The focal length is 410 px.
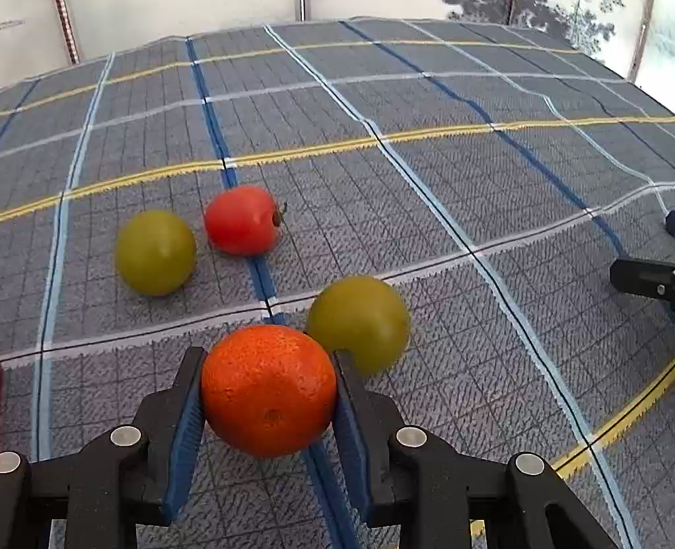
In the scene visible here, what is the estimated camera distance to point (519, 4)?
73.5cm

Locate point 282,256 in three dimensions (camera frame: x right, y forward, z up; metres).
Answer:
(-0.025, 0.186, 0.008)

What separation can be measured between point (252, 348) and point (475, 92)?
33.7cm

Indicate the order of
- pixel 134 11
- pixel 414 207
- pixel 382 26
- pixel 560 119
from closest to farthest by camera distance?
pixel 414 207, pixel 560 119, pixel 382 26, pixel 134 11

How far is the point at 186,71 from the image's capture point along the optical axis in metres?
0.345

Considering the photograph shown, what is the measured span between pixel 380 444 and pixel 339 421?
0.063 feet

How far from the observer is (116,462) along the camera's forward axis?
0.200 feet

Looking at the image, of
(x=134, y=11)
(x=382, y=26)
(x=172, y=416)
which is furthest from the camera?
(x=134, y=11)

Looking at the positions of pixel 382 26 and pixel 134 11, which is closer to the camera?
pixel 382 26

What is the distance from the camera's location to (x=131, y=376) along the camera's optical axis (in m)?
0.140

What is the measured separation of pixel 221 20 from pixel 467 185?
71.7 centimetres

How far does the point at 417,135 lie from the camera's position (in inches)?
10.63

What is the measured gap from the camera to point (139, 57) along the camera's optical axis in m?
0.384

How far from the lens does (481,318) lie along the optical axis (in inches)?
6.72

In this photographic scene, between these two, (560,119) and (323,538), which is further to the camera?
(560,119)

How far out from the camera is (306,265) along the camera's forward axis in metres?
0.184

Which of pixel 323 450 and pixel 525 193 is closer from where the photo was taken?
pixel 323 450

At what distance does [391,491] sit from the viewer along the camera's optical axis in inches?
2.65

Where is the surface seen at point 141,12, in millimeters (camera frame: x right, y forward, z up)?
(-367, 608, 519)

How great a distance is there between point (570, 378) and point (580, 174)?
0.583 ft

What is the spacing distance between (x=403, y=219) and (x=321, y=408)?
134 mm

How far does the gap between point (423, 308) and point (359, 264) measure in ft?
0.118

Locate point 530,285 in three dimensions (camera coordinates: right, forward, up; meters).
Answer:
(0.096, 0.185, -0.006)
